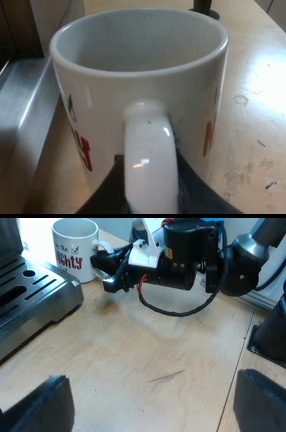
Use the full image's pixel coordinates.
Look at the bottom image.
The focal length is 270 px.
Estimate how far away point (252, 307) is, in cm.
59.4
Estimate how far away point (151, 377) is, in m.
0.414
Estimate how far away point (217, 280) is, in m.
0.389
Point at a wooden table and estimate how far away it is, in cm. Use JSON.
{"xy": [156, 356], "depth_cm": 44.5}
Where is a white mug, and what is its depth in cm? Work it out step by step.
Position in the image: (73, 249)
Edge pixels: (55, 253), (110, 245)
Apparent size = sqrt((110 - 55)**2 + (253 - 245)**2) = 56 px
Real size ~ 10.4 cm
Distance from the camera = focal length * real size / apparent size = 270 * 10.4 / 56 = 50.1 cm
